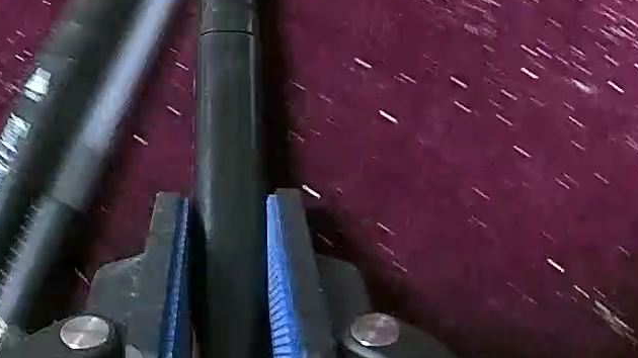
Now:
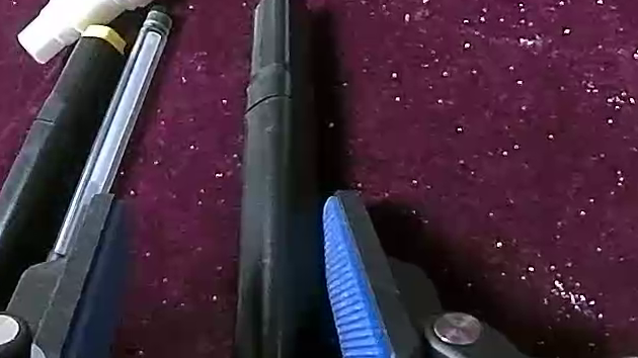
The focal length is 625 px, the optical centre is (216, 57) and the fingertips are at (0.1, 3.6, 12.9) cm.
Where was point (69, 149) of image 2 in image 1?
[74, 79]
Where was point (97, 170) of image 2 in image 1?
[107, 109]
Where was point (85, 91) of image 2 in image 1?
[96, 14]
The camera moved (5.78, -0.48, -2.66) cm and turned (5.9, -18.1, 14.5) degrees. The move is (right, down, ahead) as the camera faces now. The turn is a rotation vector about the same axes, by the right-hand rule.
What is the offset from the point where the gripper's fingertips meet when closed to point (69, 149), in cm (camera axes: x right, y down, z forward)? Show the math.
In image 1: (74, 79)
Lens distortion: small
Without the rotation = (74, 79) rotated by (-5.9, 18.1, -14.5) degrees = (290, 153)
Parallax in x = 290 - 69 = 221 px
Pixels from centre = 290 - 216 = 74 px
Depth = (focal length · move right - pixels from centre · move ahead) / parallax = (625 · 5.78 - 74 · (-2.66)) / 221 = (3612.5 - (-196.84)) / 221 = 3809.34 / 221 = 17.2 cm
Right of the camera = (x - centre x) · depth / focal length = (69 - 216) · 17.2 / 625 = -4.0 cm
Down from the camera = (y - centre y) · depth / focal length = (149 - 57) · 17.2 / 625 = 2.5 cm
Offset = (right, down, depth) - fingertips = (-4.0, 2.5, 17.2) - (0.1, 3.6, 12.9) = (-4.1, -1.1, 4.3) cm
Between the fingers? no
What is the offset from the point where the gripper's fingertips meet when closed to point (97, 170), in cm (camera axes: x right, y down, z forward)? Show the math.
In image 1: (107, 109)
Lens distortion: small
Without the rotation = (107, 109) rotated by (-5.9, 18.1, -14.5) degrees = (329, 175)
Parallax in x = 329 - 97 = 232 px
Pixels from centre = 329 - 216 = 113 px
Depth = (focal length · move right - pixels from centre · move ahead) / parallax = (625 · 5.78 - 113 · (-2.66)) / 232 = (3612.5 - (-300.58)) / 232 = 3913.08 / 232 = 16.9 cm
Right of the camera = (x - centre x) · depth / focal length = (97 - 216) · 16.9 / 625 = -3.2 cm
Down from the camera = (y - centre y) · depth / focal length = (170 - 57) · 16.9 / 625 = 3.1 cm
Offset = (right, down, depth) - fingertips = (-3.2, 3.1, 16.9) - (0.1, 3.6, 12.9) = (-3.3, -0.5, 4.0) cm
Between the fingers? no
